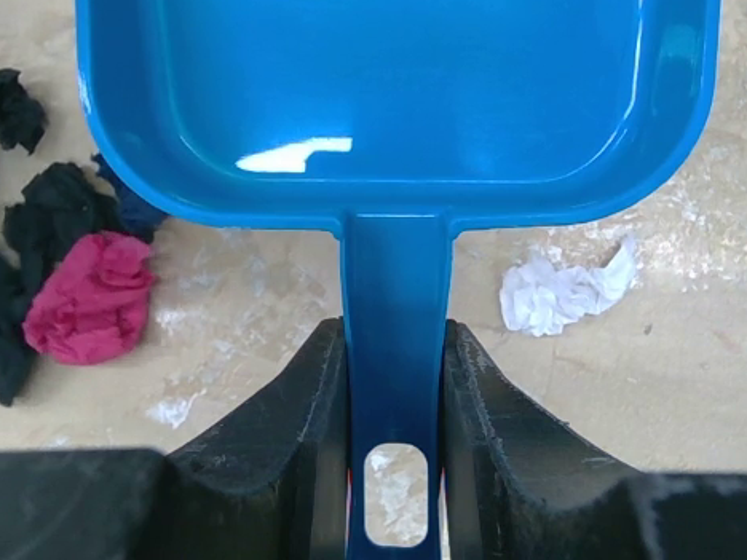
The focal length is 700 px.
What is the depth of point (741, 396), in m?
0.321
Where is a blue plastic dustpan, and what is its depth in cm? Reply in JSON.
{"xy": [398, 43], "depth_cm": 13.7}
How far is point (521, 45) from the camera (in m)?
0.136
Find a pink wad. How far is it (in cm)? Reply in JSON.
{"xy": [88, 311], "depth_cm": 34.5}
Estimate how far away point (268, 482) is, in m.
0.067
